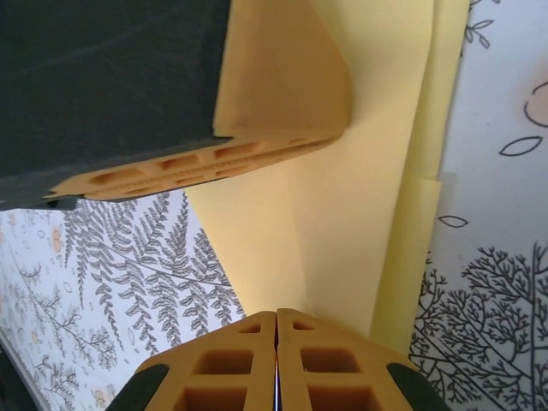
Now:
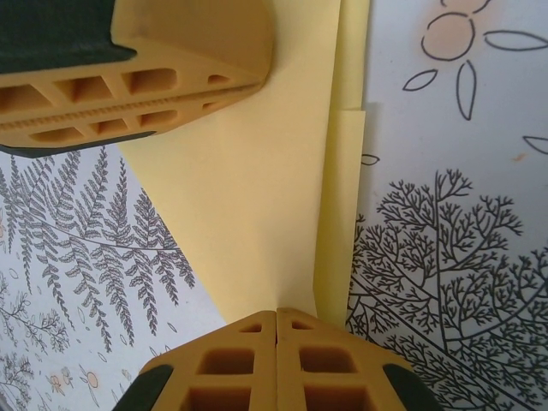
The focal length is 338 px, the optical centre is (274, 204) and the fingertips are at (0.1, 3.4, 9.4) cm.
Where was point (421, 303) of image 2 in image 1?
[510, 379]
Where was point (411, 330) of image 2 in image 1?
[496, 405]
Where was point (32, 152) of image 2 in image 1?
[116, 200]
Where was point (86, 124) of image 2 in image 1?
[172, 181]
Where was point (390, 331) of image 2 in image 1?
[471, 403]
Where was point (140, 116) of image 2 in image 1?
[219, 172]
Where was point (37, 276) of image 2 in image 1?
[90, 293]
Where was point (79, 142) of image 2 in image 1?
[158, 190]
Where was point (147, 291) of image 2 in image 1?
[201, 323]
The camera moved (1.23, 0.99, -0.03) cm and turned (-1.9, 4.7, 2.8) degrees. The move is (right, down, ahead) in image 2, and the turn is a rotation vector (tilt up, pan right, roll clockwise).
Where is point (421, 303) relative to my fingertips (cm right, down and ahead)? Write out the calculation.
Match in image 1: (510, 379)
Lens distortion: small
With the camera's turn undone = (510, 379) rotated by (1.9, -4.7, -2.8) degrees = (475, 346)
Disparity in x = 475 − 421 = 54 px
Pixels from centre = 475 − 274 = 201 px
Depth = (focal length × move right − pixels from centre × move ahead) / disparity = (338 × 1.23 − 201 × (-0.03)) / 54 = (415.74 − (-6.03)) / 54 = 421.77 / 54 = 7.8 cm
Right of the camera = (x − centre x) × depth / focal length = (421 − 274) × 7.8 / 338 = 3.4 cm
Down from the camera = (y − centre y) × depth / focal length = (303 − 204) × 7.8 / 338 = 2.3 cm
From the fingertips = (right, down, depth) − fingertips = (3.4, 2.3, 7.8) − (0.1, 3.4, 9.4) = (3.3, -1.1, -1.6) cm
Between the fingers? maybe
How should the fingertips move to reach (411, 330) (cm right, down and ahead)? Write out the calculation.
Match in image 1: (496, 405)
Lens distortion: small
With the camera's turn undone = (496, 405) rotated by (1.9, -4.7, -2.8) degrees = (463, 371)
Disparity in x = 463 − 411 = 52 px
Pixels from centre = 463 − 274 = 189 px
Depth = (focal length × move right − pixels from centre × move ahead) / disparity = (338 × 1.23 − 189 × (-0.03)) / 52 = (415.74 − (-5.67)) / 52 = 421.41 / 52 = 8.1 cm
Right of the camera = (x − centre x) × depth / focal length = (411 − 274) × 8.1 / 338 = 3.3 cm
Down from the camera = (y − centre y) × depth / focal length = (330 − 204) × 8.1 / 338 = 3.0 cm
From the fingertips = (right, down, depth) − fingertips = (3.3, 3.0, 8.1) − (0.1, 3.4, 9.4) = (3.2, -0.4, -1.3) cm
Between the fingers? maybe
